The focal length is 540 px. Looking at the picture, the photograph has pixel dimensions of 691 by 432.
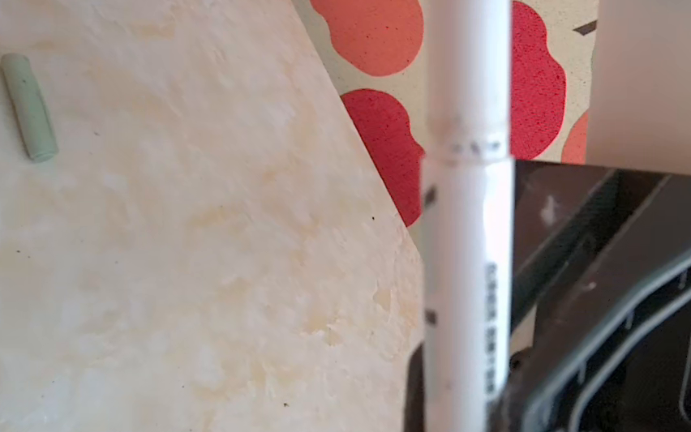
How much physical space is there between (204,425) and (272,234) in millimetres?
175

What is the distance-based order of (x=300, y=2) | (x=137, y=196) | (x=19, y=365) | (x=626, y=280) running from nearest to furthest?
(x=626, y=280) → (x=19, y=365) → (x=137, y=196) → (x=300, y=2)

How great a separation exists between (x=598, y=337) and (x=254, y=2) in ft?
2.028

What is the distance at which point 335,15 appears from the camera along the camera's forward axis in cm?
76.2

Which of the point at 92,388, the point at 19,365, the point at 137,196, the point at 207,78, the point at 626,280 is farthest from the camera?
the point at 207,78

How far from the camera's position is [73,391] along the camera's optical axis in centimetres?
30.3

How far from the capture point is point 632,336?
0.252ft

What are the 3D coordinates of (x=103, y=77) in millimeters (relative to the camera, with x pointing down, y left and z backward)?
(-82, 154, -419)

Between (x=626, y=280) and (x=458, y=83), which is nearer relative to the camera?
(x=458, y=83)

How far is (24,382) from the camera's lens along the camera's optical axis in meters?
0.288

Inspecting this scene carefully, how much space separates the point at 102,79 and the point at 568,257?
38.3cm

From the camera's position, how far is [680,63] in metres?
0.116

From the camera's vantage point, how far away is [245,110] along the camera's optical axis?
1.751 ft

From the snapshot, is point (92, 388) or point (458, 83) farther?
point (92, 388)

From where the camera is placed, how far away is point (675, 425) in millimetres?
97

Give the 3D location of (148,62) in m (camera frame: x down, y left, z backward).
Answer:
(-0.102, 0.138, -0.460)

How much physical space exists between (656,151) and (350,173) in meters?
0.523

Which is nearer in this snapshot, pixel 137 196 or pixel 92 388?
pixel 92 388

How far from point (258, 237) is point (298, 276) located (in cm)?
4.6

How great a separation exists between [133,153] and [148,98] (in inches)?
2.07

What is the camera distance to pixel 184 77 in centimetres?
48.7

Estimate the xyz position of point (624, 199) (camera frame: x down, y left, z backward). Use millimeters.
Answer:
(-4, -64, -116)

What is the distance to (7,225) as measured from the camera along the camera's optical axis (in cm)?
32.0
